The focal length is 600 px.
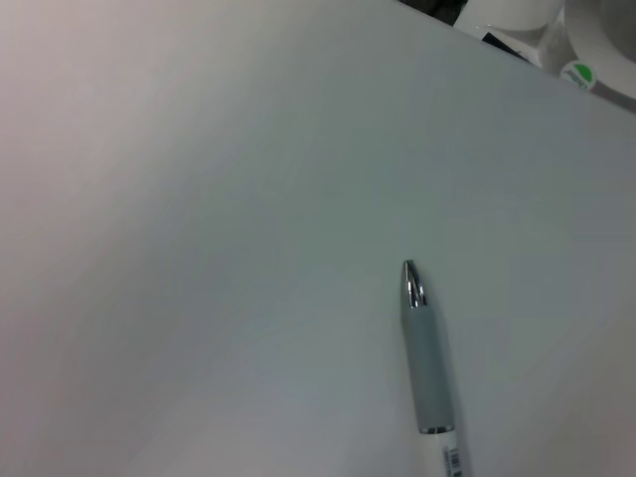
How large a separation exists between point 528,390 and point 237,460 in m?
0.103

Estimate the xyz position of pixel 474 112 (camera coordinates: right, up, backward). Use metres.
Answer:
(0.058, 0.046, -0.216)

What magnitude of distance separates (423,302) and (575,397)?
0.057 metres

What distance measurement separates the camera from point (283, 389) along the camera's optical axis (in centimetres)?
21.6

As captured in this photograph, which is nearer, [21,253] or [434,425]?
[434,425]

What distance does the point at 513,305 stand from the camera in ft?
0.675

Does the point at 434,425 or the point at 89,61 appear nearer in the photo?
the point at 434,425

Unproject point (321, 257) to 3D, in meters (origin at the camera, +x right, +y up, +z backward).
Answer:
(0.003, -0.006, -0.220)

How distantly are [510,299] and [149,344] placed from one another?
0.429 ft

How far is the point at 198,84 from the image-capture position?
0.237 metres

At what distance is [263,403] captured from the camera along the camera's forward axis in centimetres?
21.7

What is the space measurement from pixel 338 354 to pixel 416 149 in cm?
7.9

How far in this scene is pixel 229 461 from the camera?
216 mm

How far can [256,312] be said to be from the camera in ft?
0.727

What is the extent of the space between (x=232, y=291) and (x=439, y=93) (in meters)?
0.104

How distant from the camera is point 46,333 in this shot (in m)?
0.231

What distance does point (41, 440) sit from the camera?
0.741 feet

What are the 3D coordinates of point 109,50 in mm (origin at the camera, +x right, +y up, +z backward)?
(-81, 76, -244)

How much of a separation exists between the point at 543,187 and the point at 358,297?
7.4 cm

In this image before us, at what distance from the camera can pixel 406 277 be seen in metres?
0.211
